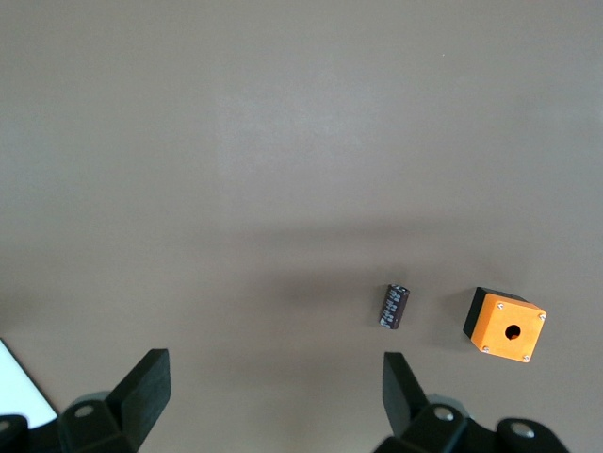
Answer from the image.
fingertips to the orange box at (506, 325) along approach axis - 31.6 cm.
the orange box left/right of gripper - Right.
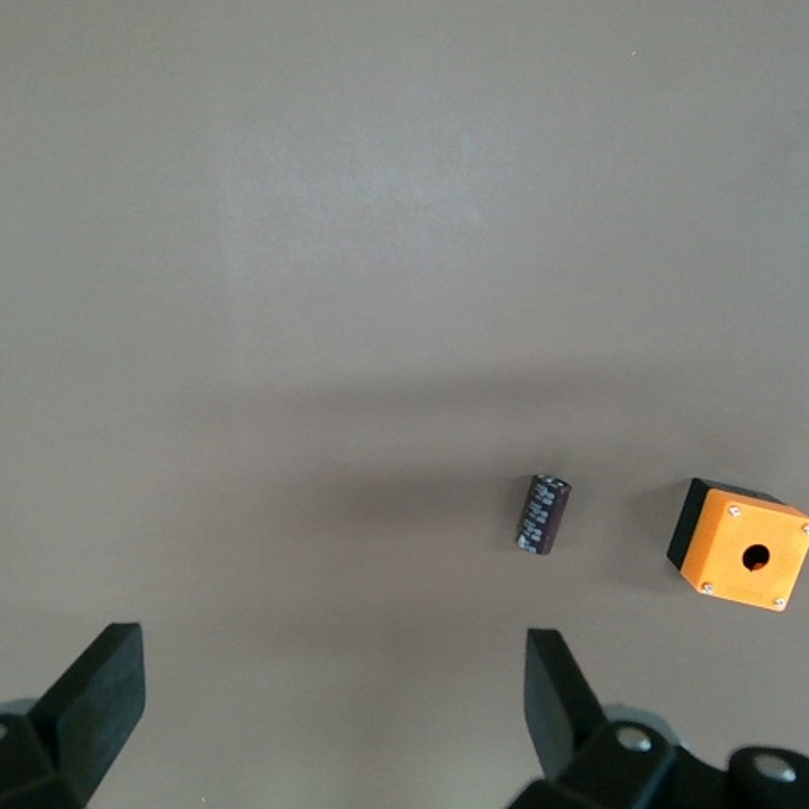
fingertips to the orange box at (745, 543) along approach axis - 31.8 cm.
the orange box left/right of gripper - Right.
